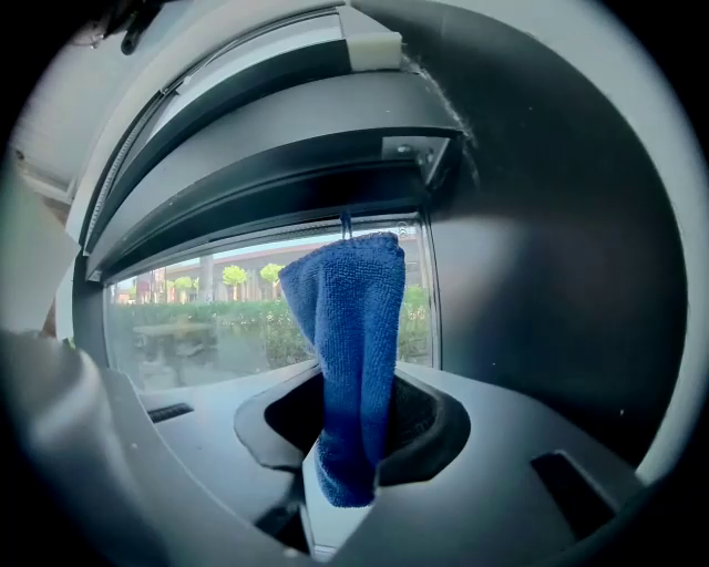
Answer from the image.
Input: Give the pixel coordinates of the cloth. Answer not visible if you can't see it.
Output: (349,321)
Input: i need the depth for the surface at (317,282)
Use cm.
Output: approximately 9.1 centimeters
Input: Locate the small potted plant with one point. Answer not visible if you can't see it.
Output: not visible
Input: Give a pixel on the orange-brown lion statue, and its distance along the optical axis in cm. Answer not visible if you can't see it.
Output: not visible
